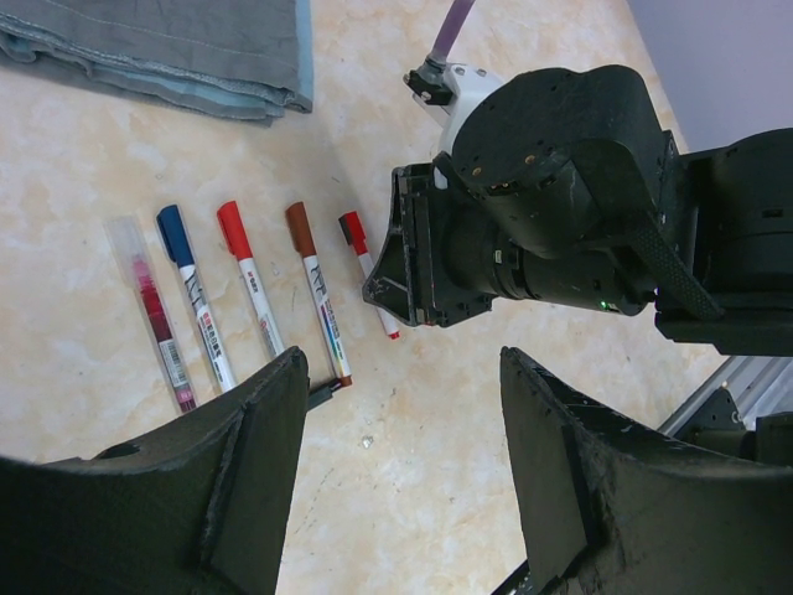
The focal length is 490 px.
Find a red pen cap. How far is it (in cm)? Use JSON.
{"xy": [229, 220], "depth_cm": 33.3}
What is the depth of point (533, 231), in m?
0.193
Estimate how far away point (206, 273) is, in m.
0.329
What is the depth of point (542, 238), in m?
0.195
